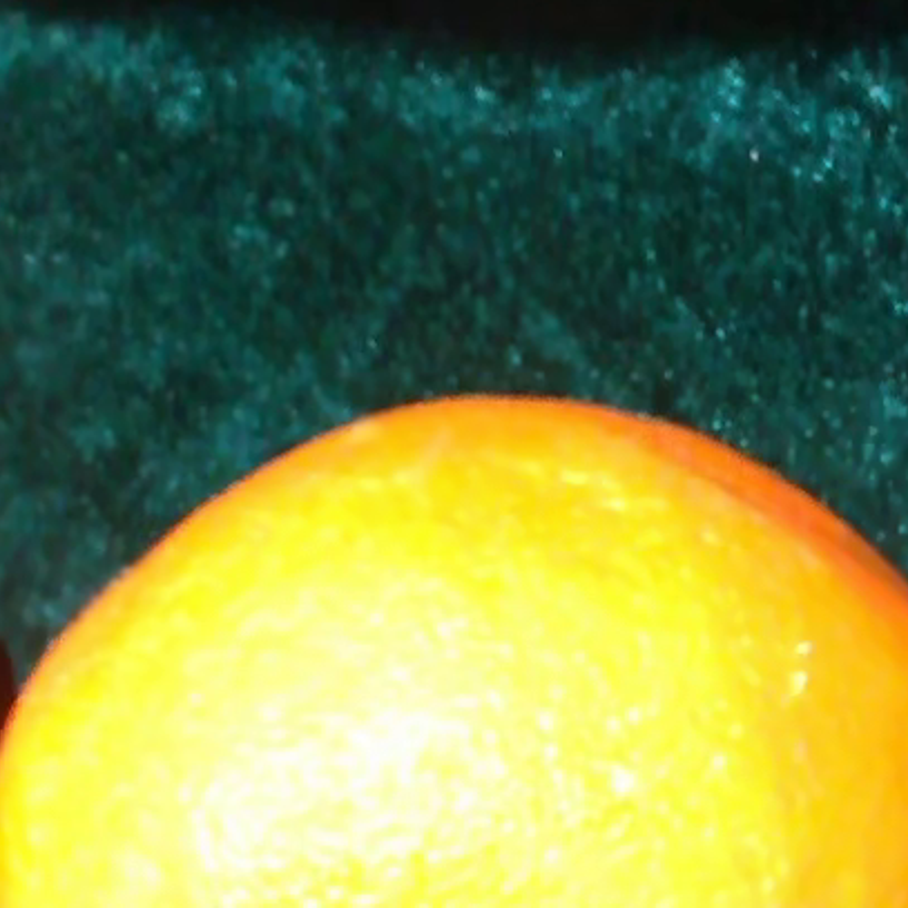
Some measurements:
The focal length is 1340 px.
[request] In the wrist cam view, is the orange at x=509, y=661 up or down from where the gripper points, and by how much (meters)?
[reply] up by 0.029
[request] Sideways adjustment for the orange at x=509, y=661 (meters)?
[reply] left by 0.004
